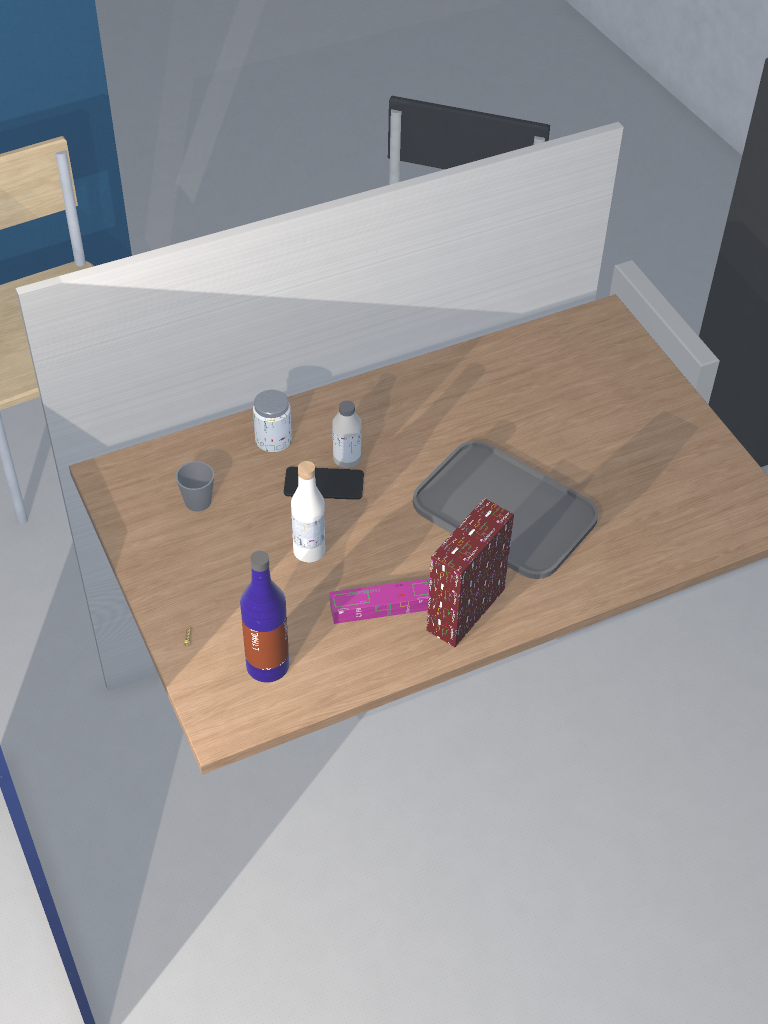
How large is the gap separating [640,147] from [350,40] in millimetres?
1190

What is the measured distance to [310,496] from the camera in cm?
265.2

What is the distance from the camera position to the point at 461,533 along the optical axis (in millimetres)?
2545

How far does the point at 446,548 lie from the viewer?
8.278 ft

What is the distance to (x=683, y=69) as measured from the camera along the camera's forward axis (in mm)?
5225

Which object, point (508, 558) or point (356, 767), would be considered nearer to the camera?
point (508, 558)

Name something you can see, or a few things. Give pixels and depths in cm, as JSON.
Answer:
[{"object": "phone", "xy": [329, 482], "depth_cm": 289.3}]

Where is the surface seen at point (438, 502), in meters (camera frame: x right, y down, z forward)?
(0.105, -0.018, 2.871)

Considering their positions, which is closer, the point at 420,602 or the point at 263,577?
the point at 263,577

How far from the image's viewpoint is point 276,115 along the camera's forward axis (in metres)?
5.215

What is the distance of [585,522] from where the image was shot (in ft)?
9.332

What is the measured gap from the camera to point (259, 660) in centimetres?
255.1

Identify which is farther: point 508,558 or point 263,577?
point 508,558

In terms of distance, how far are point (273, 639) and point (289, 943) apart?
103.4 centimetres

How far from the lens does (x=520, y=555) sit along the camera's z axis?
2.790 meters

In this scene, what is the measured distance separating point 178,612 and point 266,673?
22.6 centimetres

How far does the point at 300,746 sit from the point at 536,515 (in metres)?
1.029

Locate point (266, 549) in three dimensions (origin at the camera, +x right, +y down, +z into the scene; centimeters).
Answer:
(-22.0, 7.0, 279.3)
